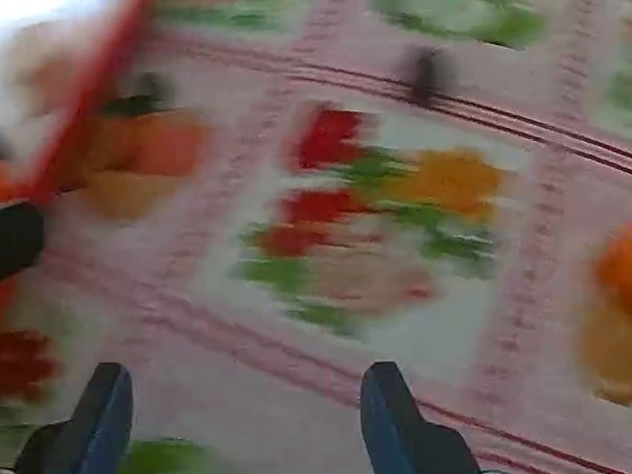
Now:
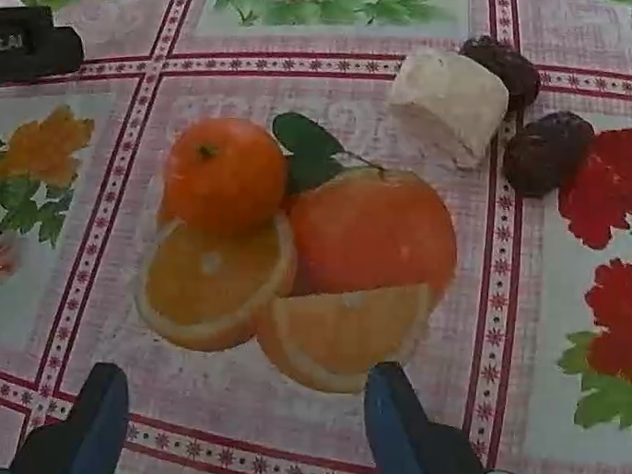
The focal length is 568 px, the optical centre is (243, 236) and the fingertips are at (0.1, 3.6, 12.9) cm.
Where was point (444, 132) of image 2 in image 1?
out of view
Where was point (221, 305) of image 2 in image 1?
out of view
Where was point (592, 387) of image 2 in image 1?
out of view
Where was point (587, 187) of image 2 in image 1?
out of view
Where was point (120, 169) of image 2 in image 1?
[544, 229]
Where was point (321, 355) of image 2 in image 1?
out of view
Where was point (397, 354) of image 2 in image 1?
out of view
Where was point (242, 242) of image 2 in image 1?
out of view
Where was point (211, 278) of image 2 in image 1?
[628, 347]
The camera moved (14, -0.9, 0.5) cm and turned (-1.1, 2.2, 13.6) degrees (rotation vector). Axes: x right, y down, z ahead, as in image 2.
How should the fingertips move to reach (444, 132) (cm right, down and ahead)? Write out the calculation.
In image 1: out of view, so can't triangulate
Estimated depth ≈ 13.6 cm
Right of the camera ≈ 5.1 cm
Down from the camera ≈ -2.6 cm
From the fingertips = (right, down, depth) - fingertips = (5.1, -2.6, 13.6) - (0.1, 3.6, 12.9) = (5.0, -6.2, 0.7) cm
If I closed now, would that point be between the fingertips? no
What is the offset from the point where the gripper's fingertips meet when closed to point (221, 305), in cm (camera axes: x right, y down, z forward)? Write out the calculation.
In image 1: out of view, so can't triangulate
Estimated depth ≈ 15.6 cm
Right of the camera = (x - centre x) · depth / focal length = (221 - 243) · 15.6 / 568 = -0.6 cm
Down from the camera = (y - centre y) · depth / focal length = (305 - 236) · 15.6 / 568 = 1.9 cm
From the fingertips = (right, down, depth) - fingertips = (-0.6, 1.9, 15.6) - (0.1, 3.6, 12.9) = (-0.7, -1.7, 2.7) cm
If I closed now, would that point be between the fingertips? no
